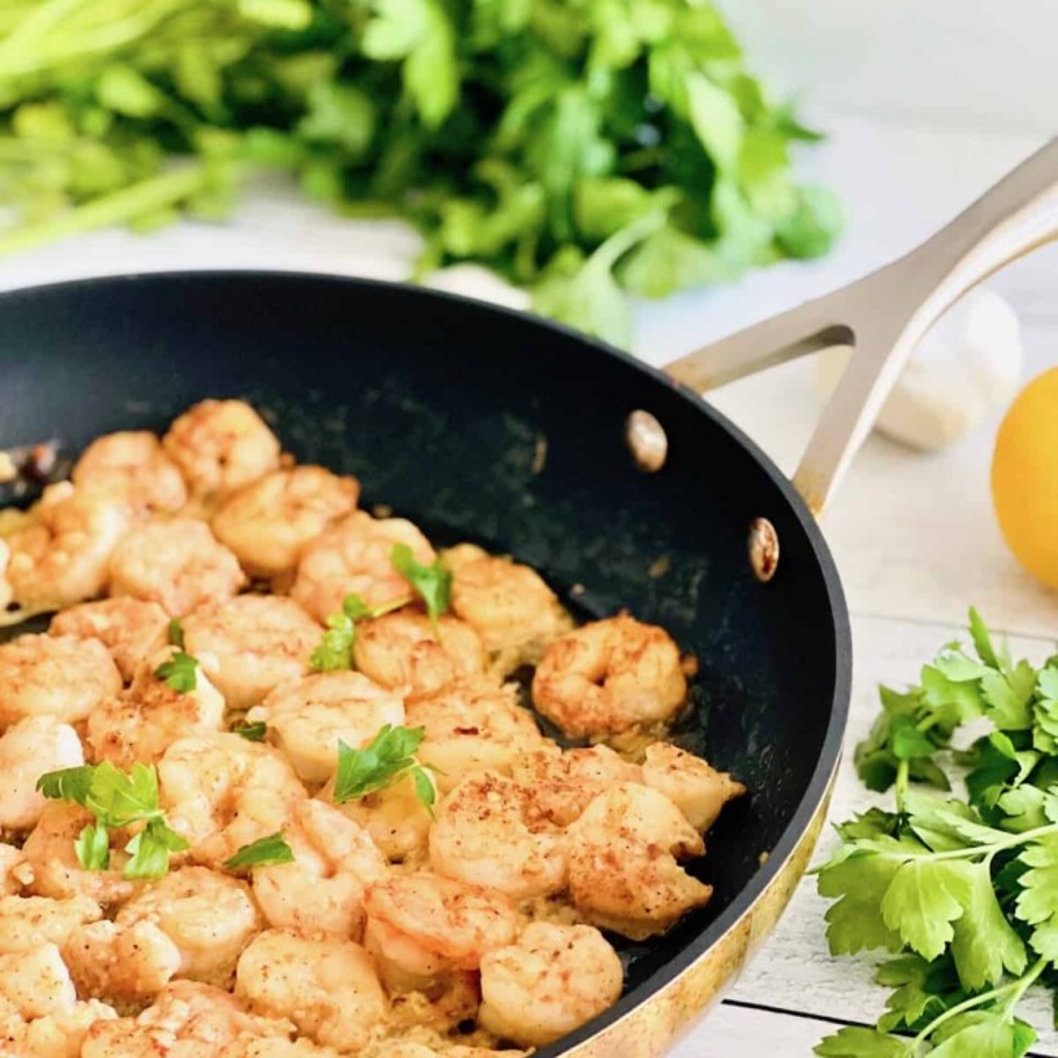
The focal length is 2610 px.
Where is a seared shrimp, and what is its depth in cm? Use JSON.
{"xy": [434, 927], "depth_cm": 54.2}
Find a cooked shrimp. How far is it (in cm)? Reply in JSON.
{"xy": [610, 678], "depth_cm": 62.0}
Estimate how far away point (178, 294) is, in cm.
69.3
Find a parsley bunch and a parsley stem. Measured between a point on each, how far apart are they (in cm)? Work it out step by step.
Parsley bunch: at (116, 814), depth ~ 56.8 cm
Parsley stem: at (985, 998), depth ~ 54.2 cm
Offset across the image ~ 18.8 cm
Depth offset = 56.8 - 54.2 = 2.6 cm
Total distance = sqrt(offset across the image**2 + depth offset**2) = sqrt(18.8**2 + 2.6**2) = 19.0 cm
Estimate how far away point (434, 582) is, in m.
0.650
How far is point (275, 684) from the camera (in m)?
0.623
